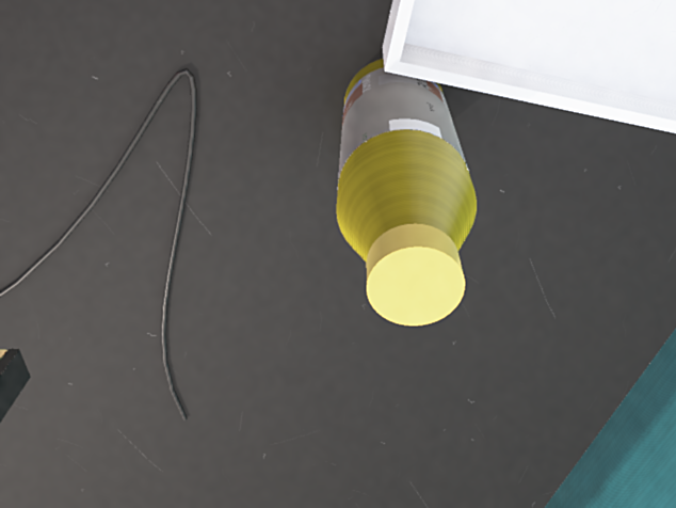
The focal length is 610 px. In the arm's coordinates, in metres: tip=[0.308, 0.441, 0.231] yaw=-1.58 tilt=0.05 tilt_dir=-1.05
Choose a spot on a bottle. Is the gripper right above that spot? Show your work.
Bottle: pixel (404, 194)
Going straight down, the gripper lands at: (366, 18)
Offset right in the image ≈ 0.012 m
Offset up in the image ≈ -0.027 m
Image right, in the arm's axes = (cos(yaw), sin(yaw)) = (cos(-1.58), sin(-1.58)) = (-0.009, -1.000)
Image up, in the arm's axes = (-sin(yaw), cos(yaw)) = (1.000, -0.009)
Move = offset right * image right + offset up * image up = 0.012 * (-0.009, -1.000) + (-0.027) * (1.000, -0.009) = (-0.027, -0.012) m
Target = tip + move = (0.308, 0.441) + (-0.027, -0.012) = (0.281, 0.429) m
Length of the move = sqrt((-0.027)^2 + (-0.012)^2) = 0.030 m
Lined up (within 0.02 m)? 0.030 >= 0.02, so no
